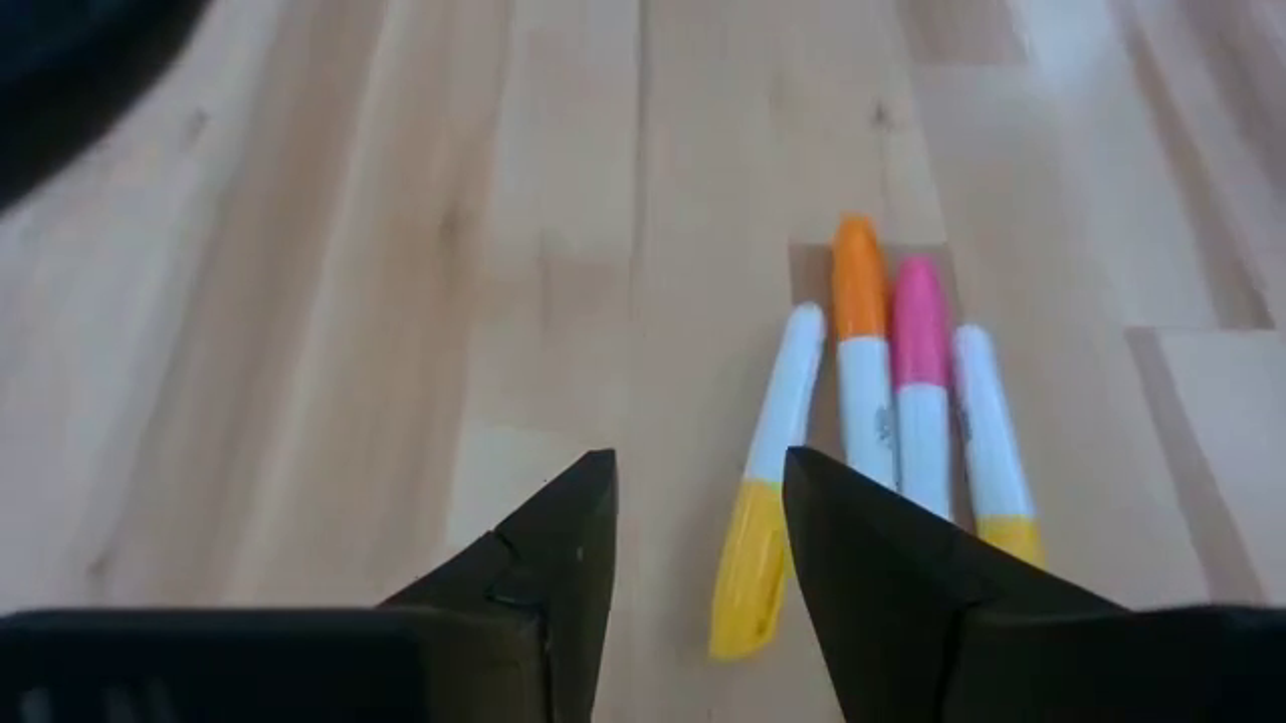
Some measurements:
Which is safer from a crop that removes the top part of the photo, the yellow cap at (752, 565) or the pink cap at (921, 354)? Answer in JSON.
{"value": "the yellow cap"}

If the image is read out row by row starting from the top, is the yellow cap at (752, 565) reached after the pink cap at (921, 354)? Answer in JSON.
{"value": "yes"}

